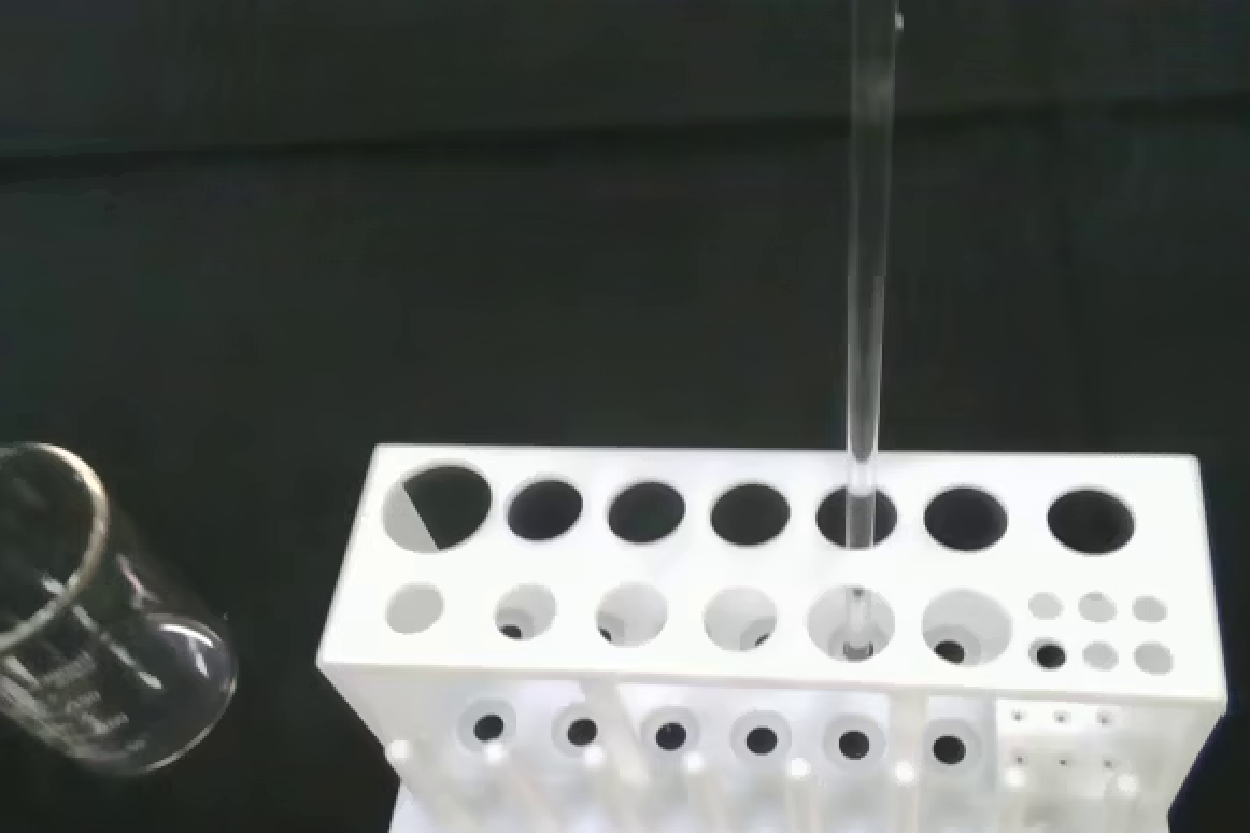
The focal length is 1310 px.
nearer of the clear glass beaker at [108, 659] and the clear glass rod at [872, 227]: The clear glass rod
